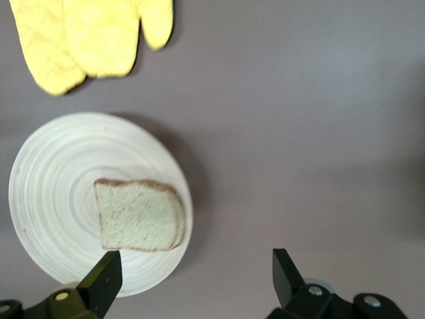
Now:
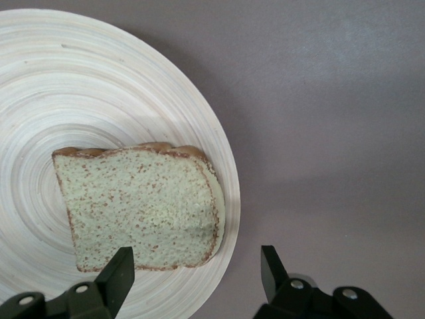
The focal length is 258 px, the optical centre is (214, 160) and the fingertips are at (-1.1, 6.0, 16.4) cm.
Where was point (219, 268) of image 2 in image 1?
[180, 253]
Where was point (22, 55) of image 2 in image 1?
[83, 132]
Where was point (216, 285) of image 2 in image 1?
[177, 263]
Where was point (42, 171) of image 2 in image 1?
[87, 190]
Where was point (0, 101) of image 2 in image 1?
[70, 152]
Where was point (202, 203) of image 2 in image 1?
[170, 216]
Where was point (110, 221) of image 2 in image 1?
[122, 221]
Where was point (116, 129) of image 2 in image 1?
[129, 170]
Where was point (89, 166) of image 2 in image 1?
[113, 190]
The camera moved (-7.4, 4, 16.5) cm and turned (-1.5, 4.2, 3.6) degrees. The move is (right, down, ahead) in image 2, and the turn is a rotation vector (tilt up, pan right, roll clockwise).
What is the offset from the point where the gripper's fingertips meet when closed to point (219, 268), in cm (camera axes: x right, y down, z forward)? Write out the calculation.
In image 1: (180, 253)
Lens distortion: small
With the camera's turn undone = (180, 253) rotated by (1.5, -4.2, -3.6) degrees = (167, 249)
Shift in x = 167 - 219 = -52 px
Pixels from centre = 167 - 214 = -47 px
Depth = (focal length · move right - pixels from centre · move ahead) / shift = (258 · (-7.4) - (-47) · 16.5) / (-52) = (-1909.2 - (-775.5)) / (-52) = -1133.7 / (-52) = 21.8 cm
Right of the camera = (x - centre x) · depth / focal length = (219 - 214) · 21.8 / 258 = 0.4 cm
Down from the camera = (y - centre y) · depth / focal length = (268 - 160) · 21.8 / 258 = 9.1 cm
From the fingertips = (right, down, depth) - fingertips = (0.4, 9.1, 21.8) - (-1.1, 6.0, 16.4) = (1.5, 3.1, 5.4) cm
Would the fingertips close on that exact spot? no
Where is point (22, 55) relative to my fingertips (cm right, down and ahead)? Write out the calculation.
In image 1: (83, 132)
Lens distortion: small
With the camera's turn undone = (83, 132) rotated by (1.5, -4.2, -3.6) degrees = (56, 133)
Shift in y = 133 - 55 = 78 px
Pixels from centre = 133 - 160 = -27 px
Depth = (focal length · move down - pixels from centre · move ahead) / shift = (258 · 4 - (-27) · 16.5) / 78 = (1032 - (-445.5)) / 78 = 1477.5 / 78 = 18.9 cm
Right of the camera ≈ -14.2 cm
Down from the camera ≈ -7.8 cm
From the fingertips = (right, down, depth) - fingertips = (-14.2, -7.8, 18.9) - (-1.1, 6.0, 16.4) = (-13.1, -13.8, 2.5) cm
Would the fingertips close on that exact spot? no
